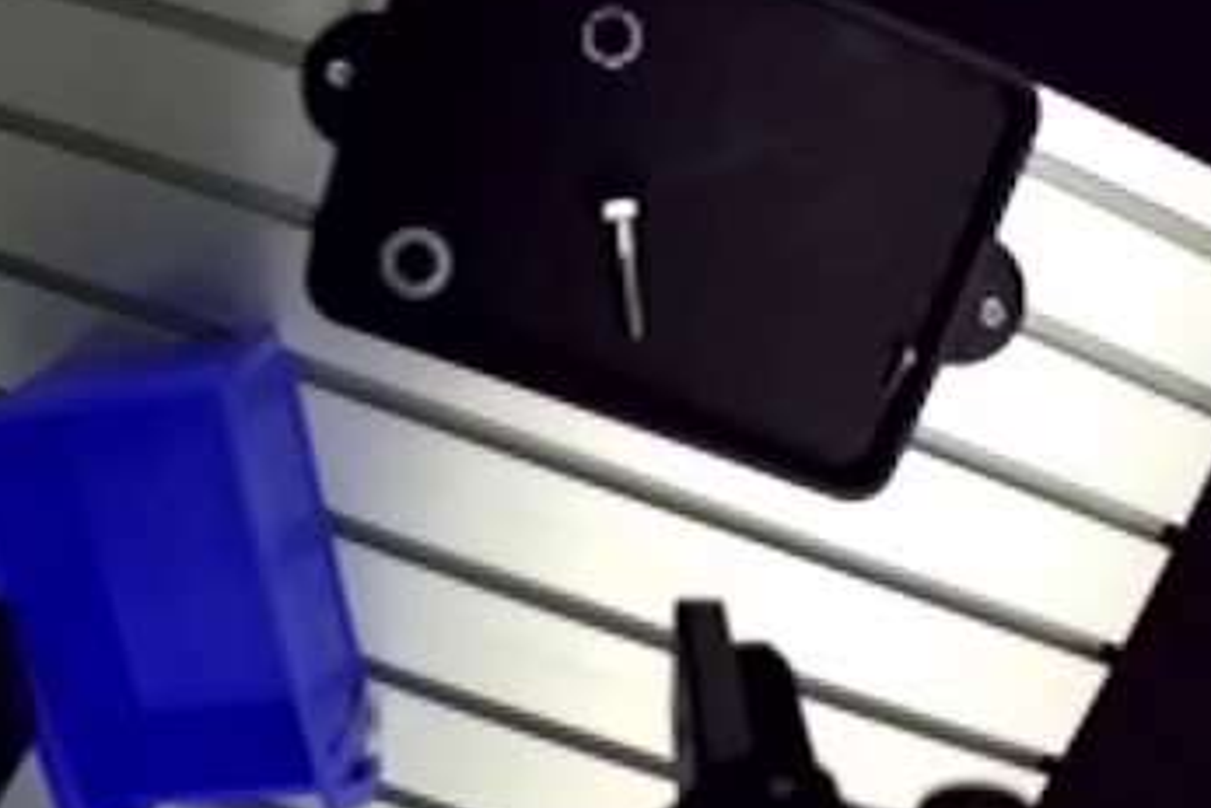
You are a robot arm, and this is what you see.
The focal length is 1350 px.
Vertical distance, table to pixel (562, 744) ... 0 millimeters.
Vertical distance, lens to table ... 427 millimeters.
